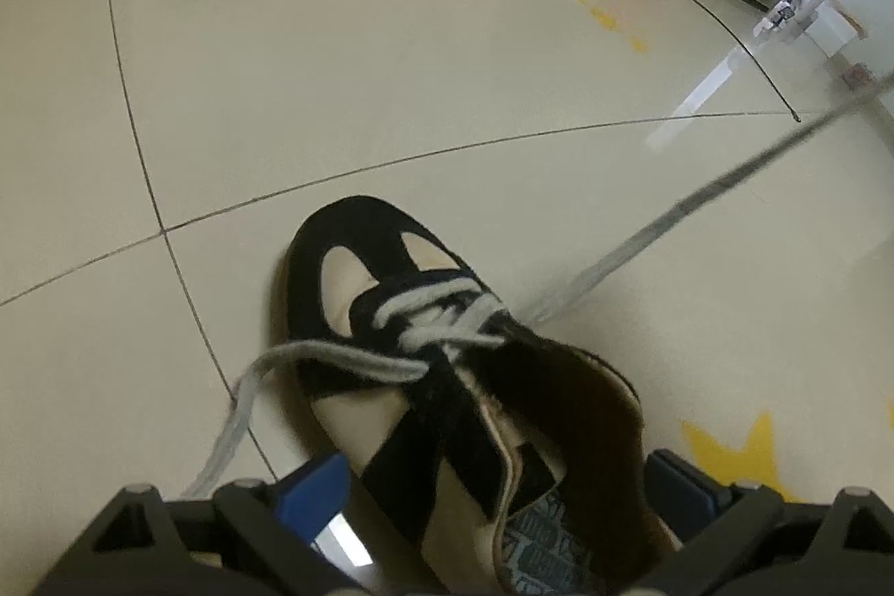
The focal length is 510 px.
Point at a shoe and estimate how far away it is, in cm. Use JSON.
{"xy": [494, 440], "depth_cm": 15.3}
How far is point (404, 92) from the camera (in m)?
0.34
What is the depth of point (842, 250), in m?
0.65
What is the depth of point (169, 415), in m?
0.18
